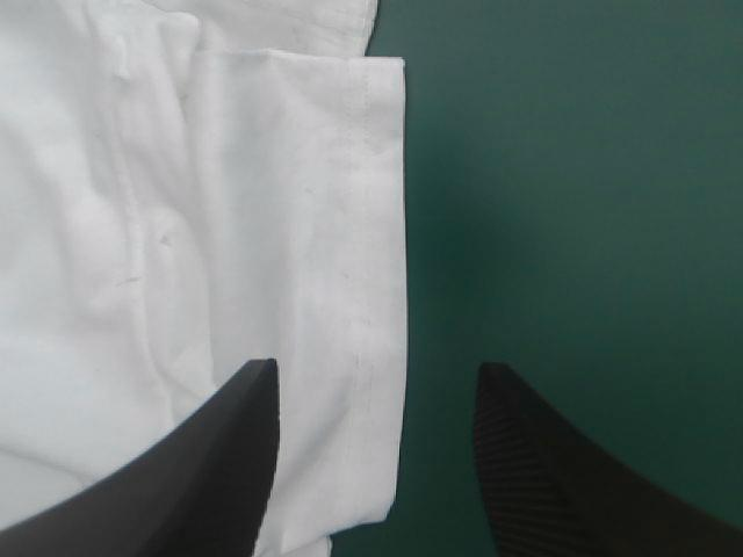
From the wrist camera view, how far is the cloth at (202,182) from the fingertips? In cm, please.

about 14 centimeters

